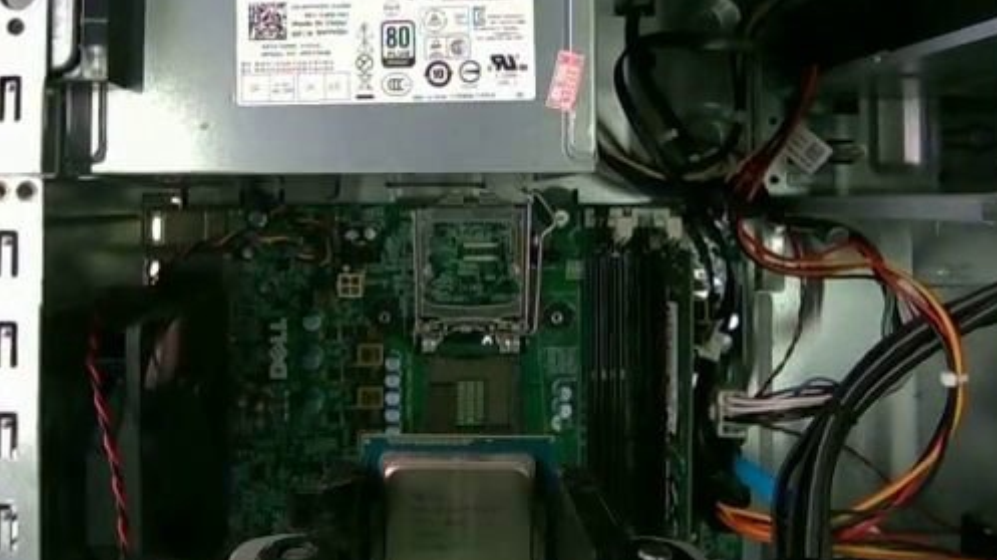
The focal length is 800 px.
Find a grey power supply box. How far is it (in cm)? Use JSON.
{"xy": [346, 23], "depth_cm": 20.7}
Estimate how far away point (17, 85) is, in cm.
19.3
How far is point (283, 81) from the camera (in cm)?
20.7
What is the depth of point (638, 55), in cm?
35.4
